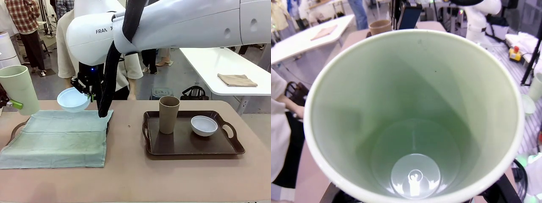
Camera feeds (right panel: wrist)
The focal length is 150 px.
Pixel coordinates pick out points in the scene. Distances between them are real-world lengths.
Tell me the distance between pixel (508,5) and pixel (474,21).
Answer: 257.9 centimetres.
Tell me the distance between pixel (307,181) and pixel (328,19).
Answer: 487.3 centimetres.
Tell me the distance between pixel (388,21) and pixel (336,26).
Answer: 91.0 centimetres.
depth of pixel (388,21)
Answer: 51.3 centimetres.
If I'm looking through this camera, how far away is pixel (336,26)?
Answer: 110.6 centimetres.
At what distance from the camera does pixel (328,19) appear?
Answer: 358.3 centimetres.
